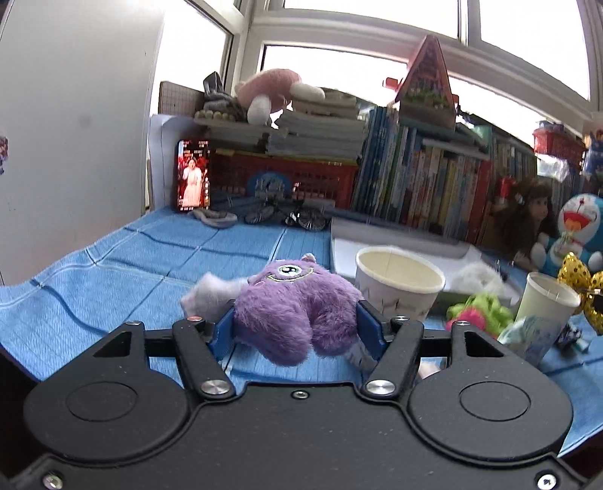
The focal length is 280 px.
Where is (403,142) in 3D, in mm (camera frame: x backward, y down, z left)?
(-613, -227, -246)

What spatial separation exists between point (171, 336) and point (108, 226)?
389 mm

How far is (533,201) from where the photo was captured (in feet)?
1.671

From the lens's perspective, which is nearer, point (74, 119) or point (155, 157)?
point (74, 119)

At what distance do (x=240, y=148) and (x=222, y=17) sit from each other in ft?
1.293

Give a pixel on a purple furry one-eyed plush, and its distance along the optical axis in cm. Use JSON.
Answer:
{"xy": [296, 309], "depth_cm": 12.1}

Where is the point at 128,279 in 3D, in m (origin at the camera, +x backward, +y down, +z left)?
(-0.279, 0.048, 0.198)

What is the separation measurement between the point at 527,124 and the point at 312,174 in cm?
81.7

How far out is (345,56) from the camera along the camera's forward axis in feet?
2.433

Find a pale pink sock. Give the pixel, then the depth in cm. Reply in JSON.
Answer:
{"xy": [205, 298], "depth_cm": 21.8}

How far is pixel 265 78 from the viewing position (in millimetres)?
556

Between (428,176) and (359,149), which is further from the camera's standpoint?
(428,176)

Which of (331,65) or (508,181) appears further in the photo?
(331,65)

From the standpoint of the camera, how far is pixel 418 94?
63.1cm

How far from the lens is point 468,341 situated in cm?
8.3

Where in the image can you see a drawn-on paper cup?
(400,281)

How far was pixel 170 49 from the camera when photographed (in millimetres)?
450

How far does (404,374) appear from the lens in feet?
0.211

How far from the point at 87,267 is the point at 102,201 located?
0.126 metres

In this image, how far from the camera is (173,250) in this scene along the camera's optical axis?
0.375 metres
